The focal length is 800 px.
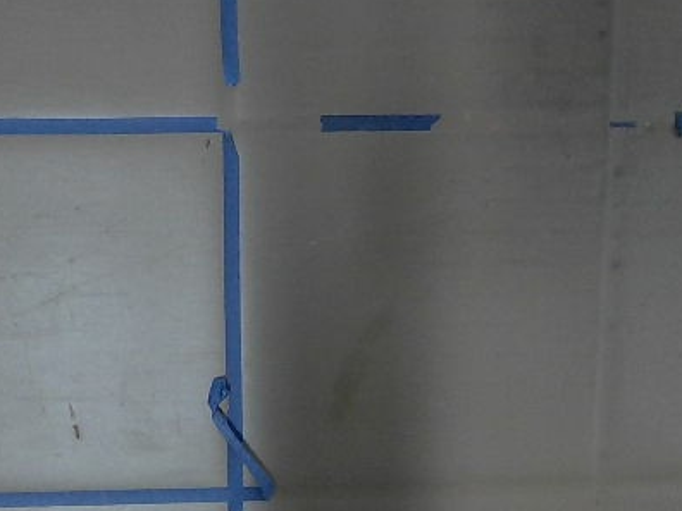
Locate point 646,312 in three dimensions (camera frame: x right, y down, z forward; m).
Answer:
(0.197, 0.037, 0.535)

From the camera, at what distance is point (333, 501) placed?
524 millimetres

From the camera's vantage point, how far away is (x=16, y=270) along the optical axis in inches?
19.05

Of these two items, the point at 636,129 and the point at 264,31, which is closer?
the point at 264,31

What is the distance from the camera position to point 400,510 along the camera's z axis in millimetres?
530

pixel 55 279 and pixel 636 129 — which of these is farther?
pixel 636 129

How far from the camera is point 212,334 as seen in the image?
50.3 cm

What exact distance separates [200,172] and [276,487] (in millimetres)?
211

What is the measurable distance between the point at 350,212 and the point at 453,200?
0.066m

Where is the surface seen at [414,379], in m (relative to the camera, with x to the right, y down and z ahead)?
(0.047, 0.080, 0.521)

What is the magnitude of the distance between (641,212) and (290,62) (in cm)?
24.3

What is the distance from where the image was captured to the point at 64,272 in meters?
0.488

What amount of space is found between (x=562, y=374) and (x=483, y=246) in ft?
0.328

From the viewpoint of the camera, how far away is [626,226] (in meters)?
0.526

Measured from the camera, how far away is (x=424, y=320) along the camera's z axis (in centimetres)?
51.8

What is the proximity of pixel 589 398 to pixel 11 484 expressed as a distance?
1.251ft

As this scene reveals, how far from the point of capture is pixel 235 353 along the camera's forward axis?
0.506 metres

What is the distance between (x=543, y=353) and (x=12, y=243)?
346mm

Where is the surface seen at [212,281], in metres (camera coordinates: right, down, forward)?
(-0.081, 0.016, 0.499)

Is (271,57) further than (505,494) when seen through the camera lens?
No

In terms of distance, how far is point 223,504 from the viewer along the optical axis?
51.6cm
